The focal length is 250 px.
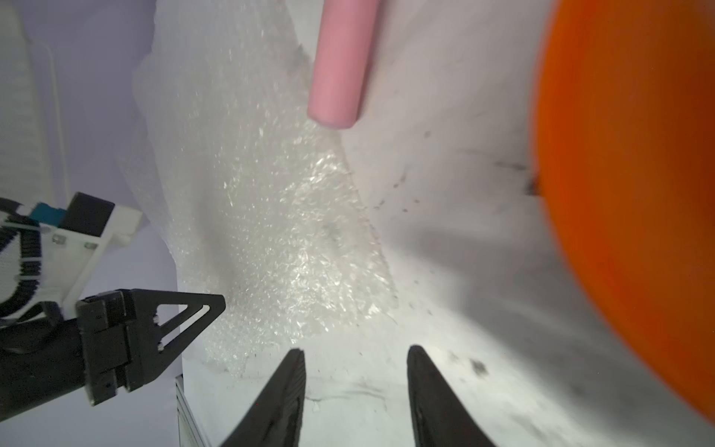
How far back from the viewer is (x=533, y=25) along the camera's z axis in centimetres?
8.1

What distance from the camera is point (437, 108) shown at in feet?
0.344

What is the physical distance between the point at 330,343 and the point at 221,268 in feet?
0.588

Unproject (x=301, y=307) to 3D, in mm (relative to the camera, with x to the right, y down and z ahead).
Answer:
(-38, 61, 187)

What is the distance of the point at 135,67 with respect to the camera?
398mm

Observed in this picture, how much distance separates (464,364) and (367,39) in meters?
0.142

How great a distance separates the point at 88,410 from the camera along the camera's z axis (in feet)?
1.460

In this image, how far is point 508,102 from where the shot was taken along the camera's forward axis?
0.287 ft

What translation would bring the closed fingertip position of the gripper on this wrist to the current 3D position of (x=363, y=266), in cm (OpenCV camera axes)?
(0.5, -2.6, 4.8)

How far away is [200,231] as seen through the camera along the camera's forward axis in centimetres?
31.7

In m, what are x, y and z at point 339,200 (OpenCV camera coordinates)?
(-0.008, -0.011, 0.150)

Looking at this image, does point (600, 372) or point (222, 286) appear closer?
point (600, 372)

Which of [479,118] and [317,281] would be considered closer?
[479,118]

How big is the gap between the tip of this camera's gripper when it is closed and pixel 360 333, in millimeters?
56

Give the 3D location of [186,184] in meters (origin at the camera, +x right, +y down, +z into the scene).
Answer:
(-0.224, -0.045, 0.338)

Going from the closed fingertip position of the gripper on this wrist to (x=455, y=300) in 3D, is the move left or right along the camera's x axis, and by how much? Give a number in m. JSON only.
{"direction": "right", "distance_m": 0.044}

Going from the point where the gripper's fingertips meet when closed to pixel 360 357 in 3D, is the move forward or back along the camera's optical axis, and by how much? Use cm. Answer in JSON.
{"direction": "forward", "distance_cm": 5.7}

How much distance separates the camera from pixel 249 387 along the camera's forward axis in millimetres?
272

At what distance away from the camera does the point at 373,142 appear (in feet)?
0.423

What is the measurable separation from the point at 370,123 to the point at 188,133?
0.291 meters

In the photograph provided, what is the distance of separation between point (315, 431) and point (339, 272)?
13.0cm

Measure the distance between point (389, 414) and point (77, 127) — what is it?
20.89 inches

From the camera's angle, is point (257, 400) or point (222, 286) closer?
point (257, 400)

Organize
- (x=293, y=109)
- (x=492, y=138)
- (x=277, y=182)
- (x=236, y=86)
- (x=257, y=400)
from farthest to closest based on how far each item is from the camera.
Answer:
1. (x=236, y=86)
2. (x=277, y=182)
3. (x=293, y=109)
4. (x=492, y=138)
5. (x=257, y=400)

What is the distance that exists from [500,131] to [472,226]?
0.112 feet

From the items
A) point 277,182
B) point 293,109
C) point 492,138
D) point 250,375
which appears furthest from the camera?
point 250,375

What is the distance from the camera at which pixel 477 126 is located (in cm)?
9.5
